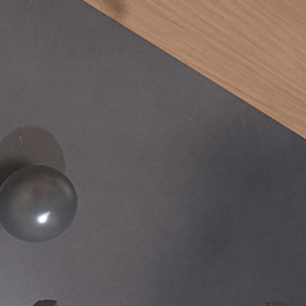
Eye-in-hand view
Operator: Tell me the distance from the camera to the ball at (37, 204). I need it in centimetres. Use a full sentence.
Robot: The distance between the lens and the ball at (37, 204) is 24.1 centimeters.
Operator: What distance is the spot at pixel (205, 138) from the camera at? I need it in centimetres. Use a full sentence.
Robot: From where the picture was taken, the spot at pixel (205, 138) is about 33.8 centimeters away.
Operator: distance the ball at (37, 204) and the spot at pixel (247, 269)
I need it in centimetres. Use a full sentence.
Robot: The straight-line distance between the ball at (37, 204) and the spot at pixel (247, 269) is 18.8 centimeters.
